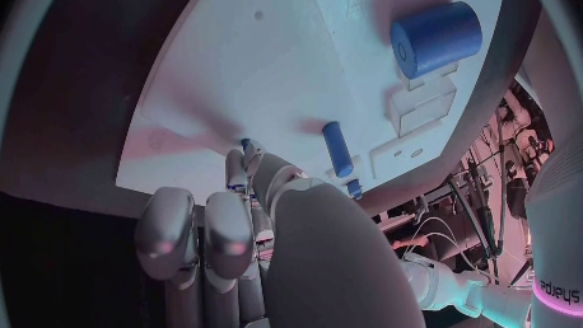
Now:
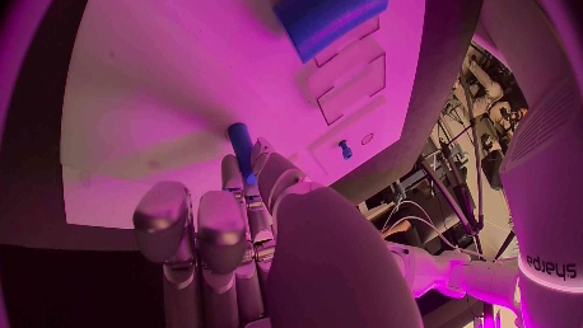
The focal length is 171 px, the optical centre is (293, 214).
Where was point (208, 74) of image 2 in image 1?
[321, 68]
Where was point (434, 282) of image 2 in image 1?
[453, 299]
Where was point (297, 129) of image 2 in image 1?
[368, 135]
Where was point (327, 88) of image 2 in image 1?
[410, 109]
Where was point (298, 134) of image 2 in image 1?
[367, 139]
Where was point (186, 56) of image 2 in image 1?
[310, 45]
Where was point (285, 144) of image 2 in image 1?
[354, 146]
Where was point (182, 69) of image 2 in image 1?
[302, 55]
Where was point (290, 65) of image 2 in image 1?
[385, 81]
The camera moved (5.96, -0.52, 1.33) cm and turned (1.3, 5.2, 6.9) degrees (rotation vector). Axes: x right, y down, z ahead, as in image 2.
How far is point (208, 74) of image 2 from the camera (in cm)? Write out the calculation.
In image 1: (321, 68)
Lens distortion: too large to triangulate
Estimated depth: about 9.4 cm
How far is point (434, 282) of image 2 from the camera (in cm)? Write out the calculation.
In image 1: (453, 299)
Lens distortion: too large to triangulate
Estimated depth: about 36.6 cm
